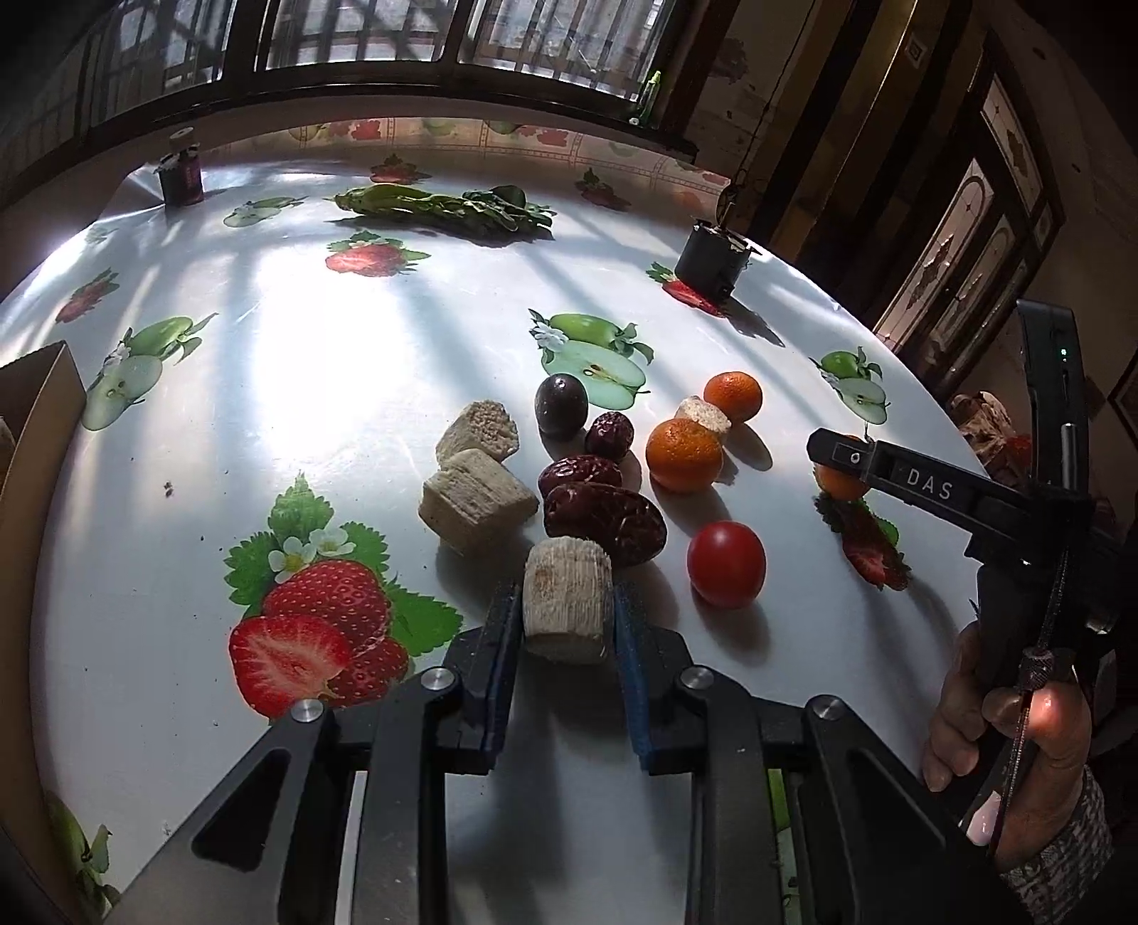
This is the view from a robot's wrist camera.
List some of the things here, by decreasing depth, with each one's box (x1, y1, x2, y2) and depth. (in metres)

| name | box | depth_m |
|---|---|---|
| black cylindrical container | [674, 220, 751, 304] | 0.337 |
| green leafy vegetable | [333, 183, 555, 238] | 0.313 |
| small orange fruit | [703, 371, 763, 424] | 0.212 |
| dark red dried date | [584, 412, 634, 462] | 0.176 |
| dark purple grape | [534, 374, 588, 440] | 0.175 |
| small orange fruit | [645, 418, 723, 493] | 0.171 |
| dark red dried date | [538, 455, 622, 499] | 0.154 |
| red cherry tomato | [687, 522, 766, 609] | 0.142 |
| dark red dried date | [544, 482, 666, 568] | 0.135 |
| green leafy vegetable | [339, 522, 388, 582] | 0.131 |
| green leafy vegetable | [268, 473, 334, 544] | 0.130 |
| green leafy vegetable | [384, 581, 462, 657] | 0.122 |
| green leafy vegetable | [224, 532, 279, 618] | 0.111 |

